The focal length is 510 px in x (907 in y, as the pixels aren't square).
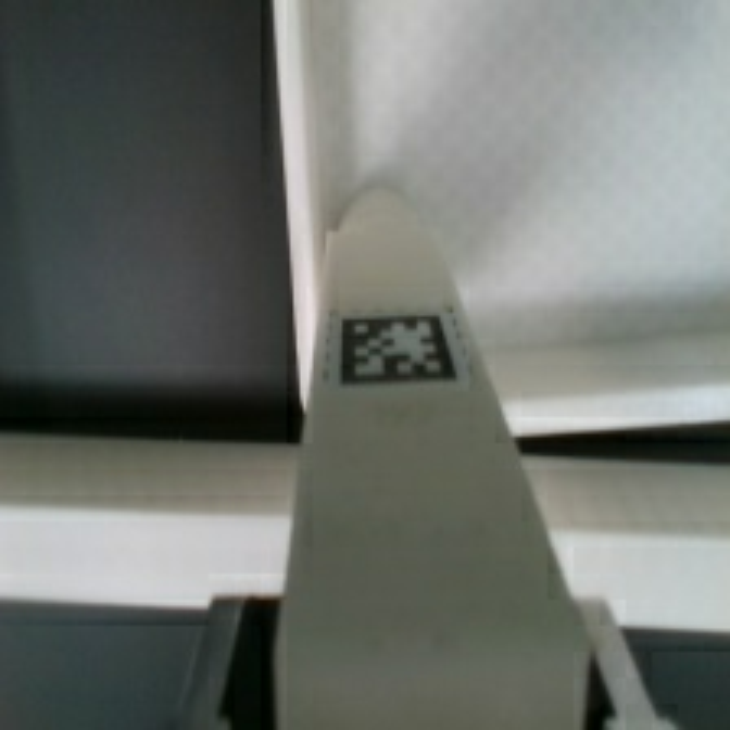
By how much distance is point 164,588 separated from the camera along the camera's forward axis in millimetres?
175

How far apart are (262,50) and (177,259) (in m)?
0.052

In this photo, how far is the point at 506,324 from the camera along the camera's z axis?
18.2cm

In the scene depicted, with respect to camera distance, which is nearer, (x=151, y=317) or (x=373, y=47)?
(x=373, y=47)

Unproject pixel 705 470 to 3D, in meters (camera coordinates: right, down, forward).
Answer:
(0.114, 0.021, 0.175)

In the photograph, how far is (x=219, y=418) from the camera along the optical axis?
0.196 metres

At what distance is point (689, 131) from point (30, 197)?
8.74 inches

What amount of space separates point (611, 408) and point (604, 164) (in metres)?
0.045

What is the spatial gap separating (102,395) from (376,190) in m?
0.113

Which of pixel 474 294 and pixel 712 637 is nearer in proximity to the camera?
pixel 474 294

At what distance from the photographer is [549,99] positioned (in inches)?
6.55

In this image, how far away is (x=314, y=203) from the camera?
0.538 ft

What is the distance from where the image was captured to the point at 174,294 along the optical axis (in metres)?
0.186

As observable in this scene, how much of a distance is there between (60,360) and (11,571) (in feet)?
0.146

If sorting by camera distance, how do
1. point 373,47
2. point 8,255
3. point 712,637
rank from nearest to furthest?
point 373,47
point 8,255
point 712,637

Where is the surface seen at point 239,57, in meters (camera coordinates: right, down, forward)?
(-0.043, -0.055, 0.168)

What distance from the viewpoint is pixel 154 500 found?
17.6 cm

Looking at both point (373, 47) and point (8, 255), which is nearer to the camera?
point (373, 47)

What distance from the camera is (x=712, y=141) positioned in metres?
0.167

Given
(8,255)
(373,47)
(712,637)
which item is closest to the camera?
(373,47)

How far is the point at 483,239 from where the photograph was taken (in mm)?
176

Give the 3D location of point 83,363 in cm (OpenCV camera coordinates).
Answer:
(-10.7, 0.1, 19.3)

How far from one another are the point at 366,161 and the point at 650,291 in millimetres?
101
